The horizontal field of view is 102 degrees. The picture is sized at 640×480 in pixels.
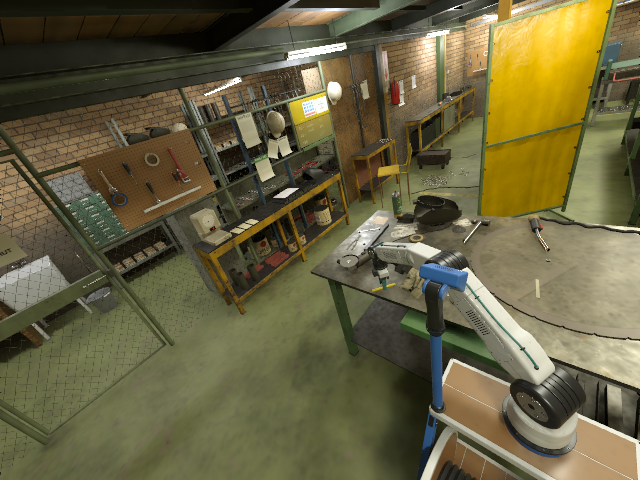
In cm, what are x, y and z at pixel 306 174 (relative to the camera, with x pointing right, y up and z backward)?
(-19.0, 92.3, -366.3)

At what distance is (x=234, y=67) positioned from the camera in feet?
8.71

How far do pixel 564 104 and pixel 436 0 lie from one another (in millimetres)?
2964

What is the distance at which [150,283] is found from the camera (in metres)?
4.03

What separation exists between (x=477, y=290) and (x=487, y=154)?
2401 mm

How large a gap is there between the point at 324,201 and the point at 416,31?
4116 mm

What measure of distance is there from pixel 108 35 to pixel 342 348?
305.3 centimetres

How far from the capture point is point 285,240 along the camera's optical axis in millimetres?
3566

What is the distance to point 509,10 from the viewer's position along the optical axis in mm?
3340

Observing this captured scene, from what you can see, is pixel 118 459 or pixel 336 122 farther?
pixel 336 122

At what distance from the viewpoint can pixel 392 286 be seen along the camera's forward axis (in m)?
1.42

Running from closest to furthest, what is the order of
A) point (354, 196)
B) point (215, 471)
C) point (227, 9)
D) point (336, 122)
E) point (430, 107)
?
point (215, 471) < point (227, 9) < point (336, 122) < point (354, 196) < point (430, 107)

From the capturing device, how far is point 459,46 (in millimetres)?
7060

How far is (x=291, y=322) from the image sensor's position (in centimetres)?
261.8

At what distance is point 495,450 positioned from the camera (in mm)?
817

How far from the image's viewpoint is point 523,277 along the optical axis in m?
1.25

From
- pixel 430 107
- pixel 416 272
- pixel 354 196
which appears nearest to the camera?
pixel 416 272

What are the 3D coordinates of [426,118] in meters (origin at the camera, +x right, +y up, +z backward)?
(2.193, 2.502, -5.352)

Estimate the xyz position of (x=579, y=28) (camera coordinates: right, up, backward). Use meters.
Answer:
(2.147, 1.750, -2.150)

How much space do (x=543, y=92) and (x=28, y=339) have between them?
6.67 meters

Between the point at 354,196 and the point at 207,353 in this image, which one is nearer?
the point at 207,353

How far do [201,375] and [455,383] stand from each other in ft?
7.14

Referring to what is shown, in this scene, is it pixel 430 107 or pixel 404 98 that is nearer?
pixel 404 98
